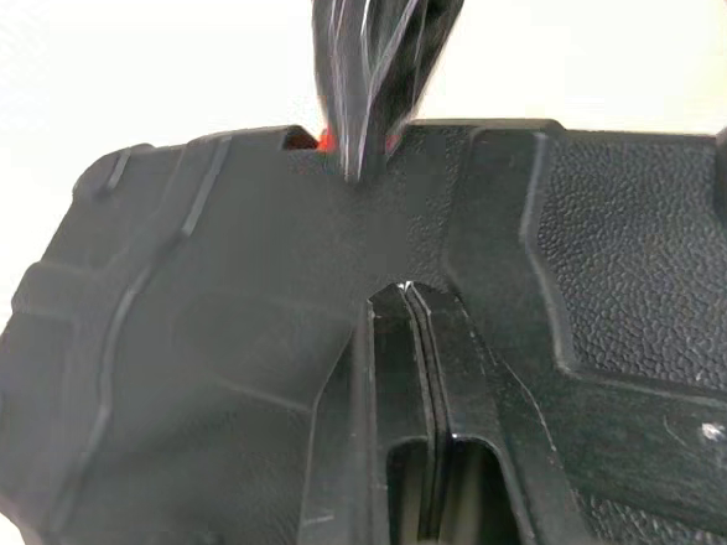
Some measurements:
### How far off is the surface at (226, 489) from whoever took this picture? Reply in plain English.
It's about 0.107 m away.

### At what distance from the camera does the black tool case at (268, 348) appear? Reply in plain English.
Roughly 0.118 m.

